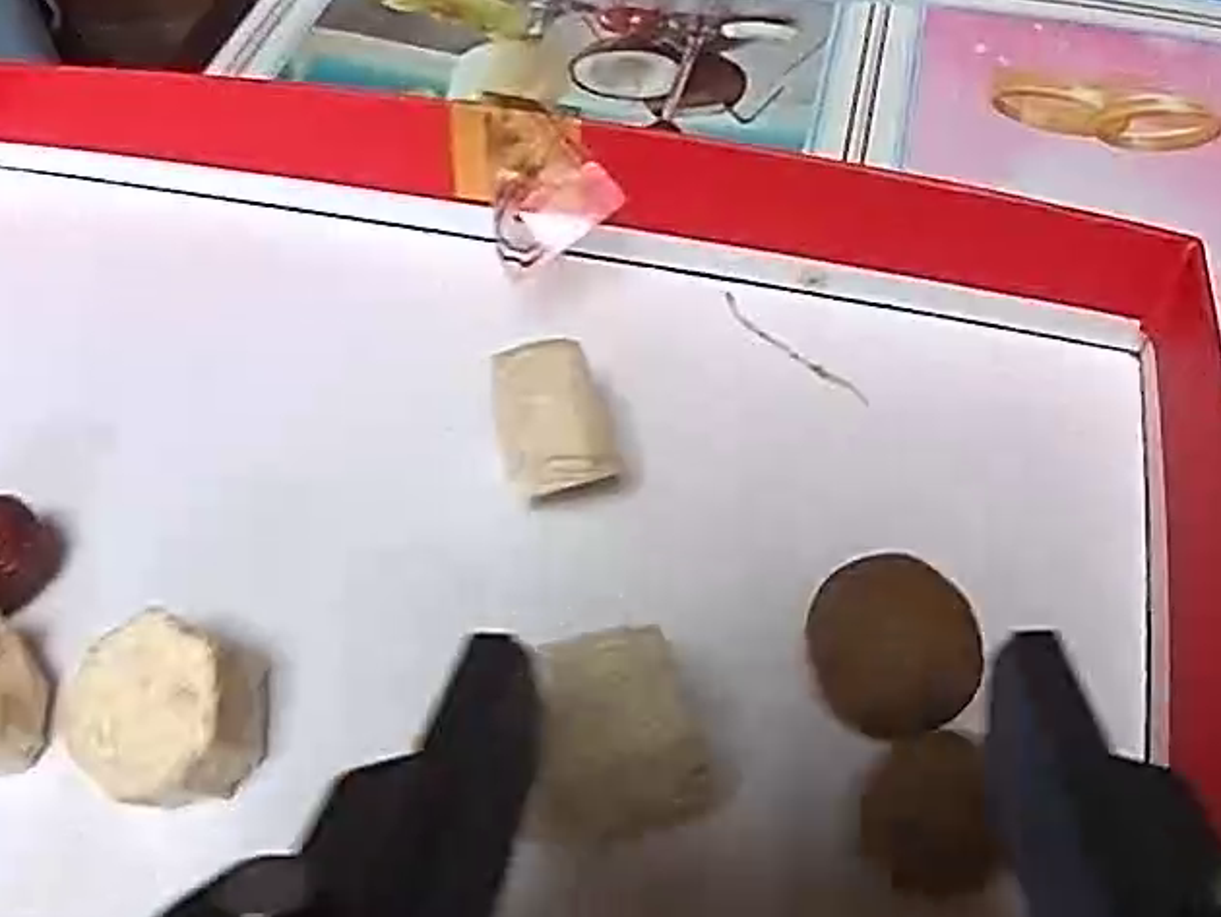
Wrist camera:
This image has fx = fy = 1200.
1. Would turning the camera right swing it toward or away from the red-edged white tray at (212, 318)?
away from
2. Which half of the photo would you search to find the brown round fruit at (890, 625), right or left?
right
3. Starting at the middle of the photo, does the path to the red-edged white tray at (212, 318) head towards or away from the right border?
away from
